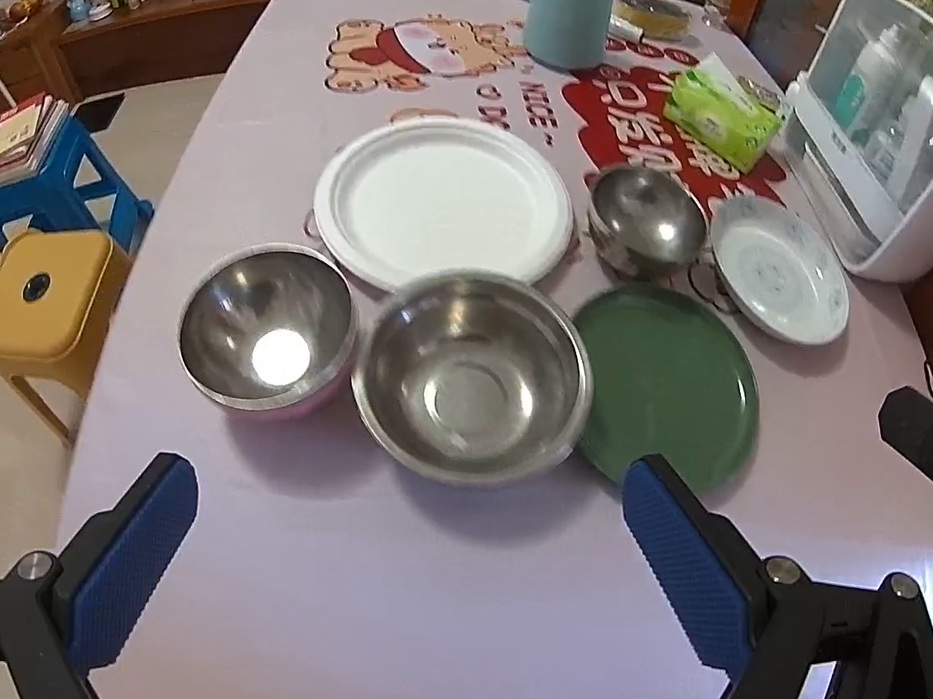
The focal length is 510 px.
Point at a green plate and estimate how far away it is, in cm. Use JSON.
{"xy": [676, 387], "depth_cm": 35.5}
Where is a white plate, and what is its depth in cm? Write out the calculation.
Position in the image: (442, 203)
Edges: (313, 210), (569, 194)
Size in pixels = sqrt((569 - 313)^2 + (210 - 194)^2) = 256 px
True size: about 23.5 cm
Depth = focal length * true size / size in pixels = 510 * 23.5 / 256 = 46.8 cm
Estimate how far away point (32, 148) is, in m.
0.897
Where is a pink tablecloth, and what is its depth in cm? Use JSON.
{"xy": [408, 624], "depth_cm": 27.9}
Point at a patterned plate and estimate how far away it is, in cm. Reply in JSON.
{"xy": [779, 269], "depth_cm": 41.7}
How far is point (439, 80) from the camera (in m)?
0.580
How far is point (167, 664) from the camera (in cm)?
25.5
